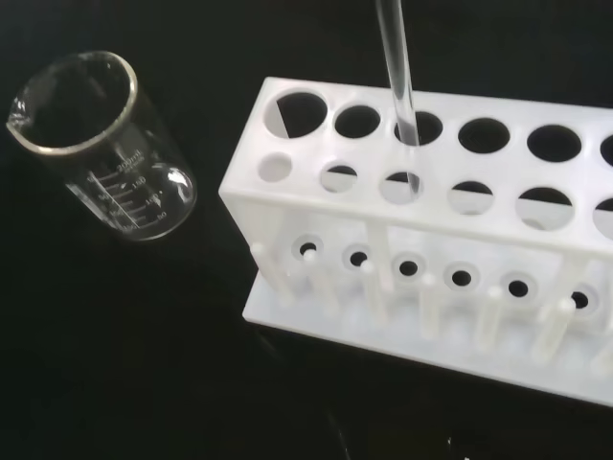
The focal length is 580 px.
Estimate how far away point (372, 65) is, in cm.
40.5
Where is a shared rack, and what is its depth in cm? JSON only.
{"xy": [421, 241], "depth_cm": 32.5}
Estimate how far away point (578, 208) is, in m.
0.23
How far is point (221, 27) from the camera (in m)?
0.45
